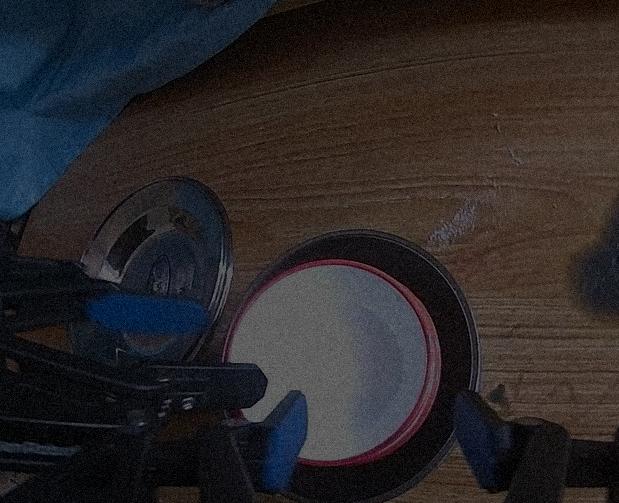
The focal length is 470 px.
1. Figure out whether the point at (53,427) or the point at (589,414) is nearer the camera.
The point at (53,427).
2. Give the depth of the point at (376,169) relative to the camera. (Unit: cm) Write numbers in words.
Thirty centimetres.
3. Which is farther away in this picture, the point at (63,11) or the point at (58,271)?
The point at (63,11).
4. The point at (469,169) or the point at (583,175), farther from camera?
The point at (469,169).
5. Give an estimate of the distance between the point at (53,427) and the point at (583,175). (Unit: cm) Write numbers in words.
Twenty-seven centimetres.
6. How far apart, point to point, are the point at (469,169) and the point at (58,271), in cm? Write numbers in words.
Twenty-three centimetres.
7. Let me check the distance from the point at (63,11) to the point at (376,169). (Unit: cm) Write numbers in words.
Thirty-eight centimetres.
